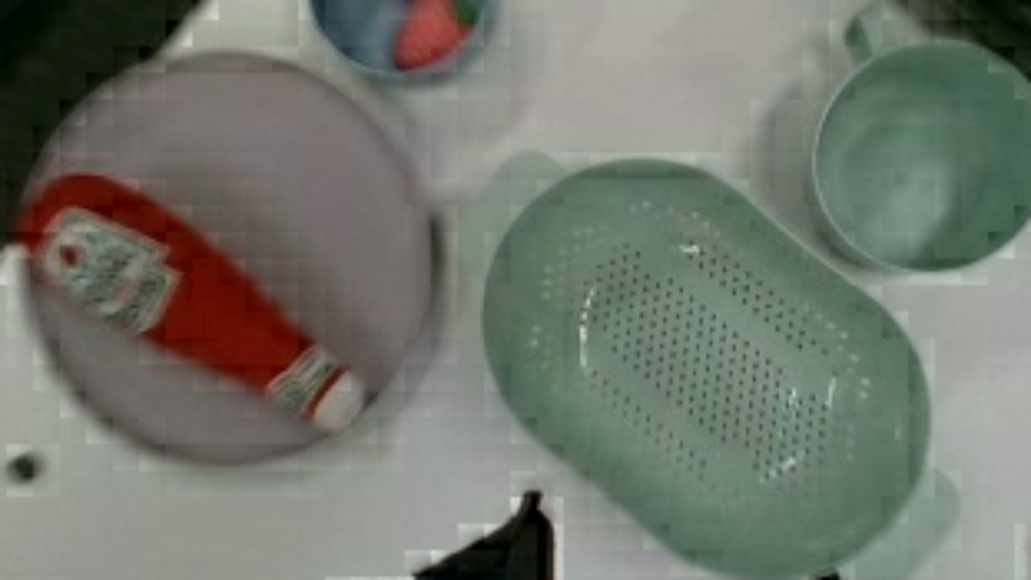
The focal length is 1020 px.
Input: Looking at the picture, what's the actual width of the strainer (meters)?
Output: 0.169m
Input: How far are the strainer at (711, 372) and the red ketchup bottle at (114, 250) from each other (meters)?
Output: 0.312m
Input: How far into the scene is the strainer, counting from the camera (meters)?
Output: 0.553m
